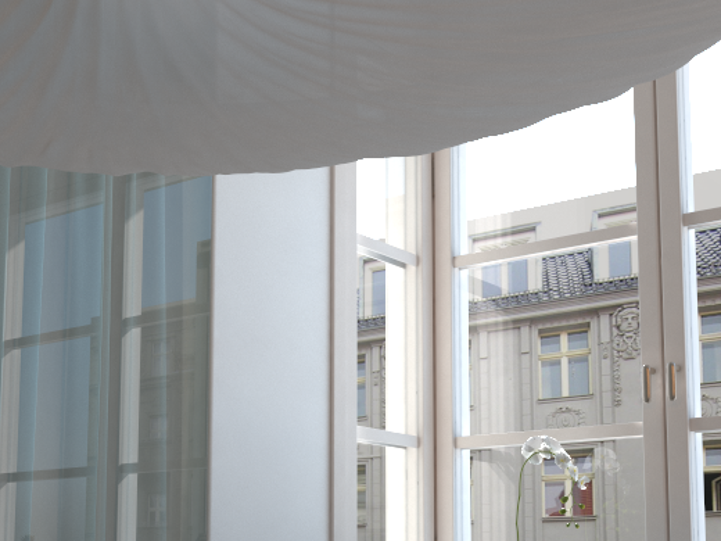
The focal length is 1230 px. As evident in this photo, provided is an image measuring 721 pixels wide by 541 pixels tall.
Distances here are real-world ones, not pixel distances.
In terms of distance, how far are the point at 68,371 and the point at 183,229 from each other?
0.49m

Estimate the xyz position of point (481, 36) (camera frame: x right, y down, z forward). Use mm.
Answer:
(106, -204, 1127)

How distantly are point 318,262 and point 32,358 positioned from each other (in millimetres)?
995

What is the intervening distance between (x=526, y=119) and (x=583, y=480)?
1.86 metres

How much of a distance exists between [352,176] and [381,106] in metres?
2.10

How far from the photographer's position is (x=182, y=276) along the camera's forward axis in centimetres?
278

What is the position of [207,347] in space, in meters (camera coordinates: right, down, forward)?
(-0.35, 0.18, 2.81)

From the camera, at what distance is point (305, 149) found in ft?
4.72

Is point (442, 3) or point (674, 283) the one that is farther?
point (674, 283)

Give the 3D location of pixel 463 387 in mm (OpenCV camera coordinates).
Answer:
(3454, 3923, 41075)

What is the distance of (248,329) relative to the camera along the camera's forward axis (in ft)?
9.64

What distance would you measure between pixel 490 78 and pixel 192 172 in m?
0.46

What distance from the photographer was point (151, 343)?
8.75 feet

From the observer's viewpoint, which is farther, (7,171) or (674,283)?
(674,283)

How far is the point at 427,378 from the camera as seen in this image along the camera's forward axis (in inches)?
139

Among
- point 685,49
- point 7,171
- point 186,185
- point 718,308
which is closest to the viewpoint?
point 685,49

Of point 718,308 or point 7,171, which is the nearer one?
point 7,171

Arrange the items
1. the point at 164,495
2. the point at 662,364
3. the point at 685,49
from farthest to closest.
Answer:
the point at 662,364 > the point at 164,495 > the point at 685,49

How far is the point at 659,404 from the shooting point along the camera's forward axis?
10.4 feet

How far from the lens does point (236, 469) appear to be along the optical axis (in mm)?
2825

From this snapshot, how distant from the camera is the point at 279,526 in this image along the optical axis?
9.57 feet

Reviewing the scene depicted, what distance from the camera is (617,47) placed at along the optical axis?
3.98 ft

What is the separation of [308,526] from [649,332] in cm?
102
